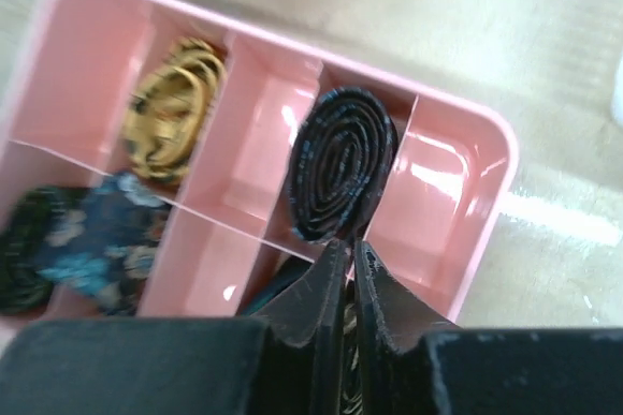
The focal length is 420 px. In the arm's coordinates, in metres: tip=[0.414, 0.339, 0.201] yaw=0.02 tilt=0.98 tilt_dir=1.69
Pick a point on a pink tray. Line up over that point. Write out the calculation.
Pink tray: at (105, 30)
Spot straight below the gripper: (348, 249)
Gap right in the image ≈ -0.195 m
Gap up in the image ≈ 0.153 m
Image right, in the arm's axes = (cos(yaw), sin(yaw)) = (cos(0.02), sin(0.02)) = (1.000, 0.020)
Image up, in the arm's axes = (-sin(yaw), cos(yaw)) = (-0.020, 1.000)
Move = gap right · image right + gap up · image up = -0.195 · (1.000, 0.020) + 0.153 · (-0.020, 1.000) = (-0.198, 0.149) m
Goal = tip + move = (0.414, 0.339) + (-0.198, 0.149) = (0.216, 0.488) m
Length of the move = √((-0.198)² + 0.149²) = 0.248 m
Lined up before the move (within 0.02 m)? 0.248 ≥ 0.02, so no
